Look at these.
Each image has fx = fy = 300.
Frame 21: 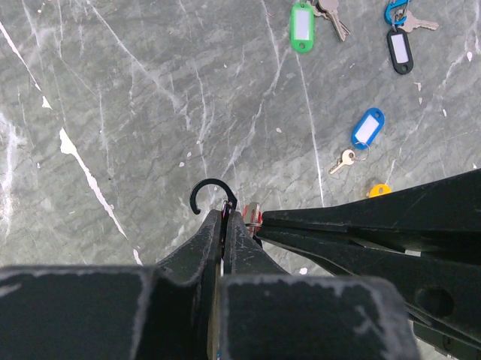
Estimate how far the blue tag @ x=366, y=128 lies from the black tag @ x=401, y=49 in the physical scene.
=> 96 millimetres
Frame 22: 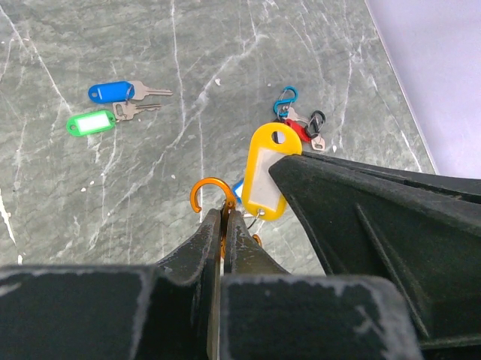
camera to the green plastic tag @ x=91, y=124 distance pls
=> 313 millimetres
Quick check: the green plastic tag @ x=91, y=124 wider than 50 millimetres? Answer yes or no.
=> no
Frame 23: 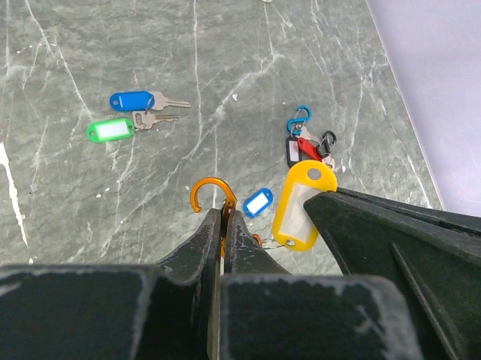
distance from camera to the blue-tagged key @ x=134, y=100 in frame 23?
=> 329 millimetres
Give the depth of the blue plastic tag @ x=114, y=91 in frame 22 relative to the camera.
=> 325 millimetres
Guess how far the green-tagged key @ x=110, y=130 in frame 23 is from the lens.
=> 316 millimetres
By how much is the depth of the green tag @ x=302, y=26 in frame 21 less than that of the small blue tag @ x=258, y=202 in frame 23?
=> 89 millimetres
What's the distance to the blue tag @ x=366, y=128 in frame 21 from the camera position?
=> 285 millimetres
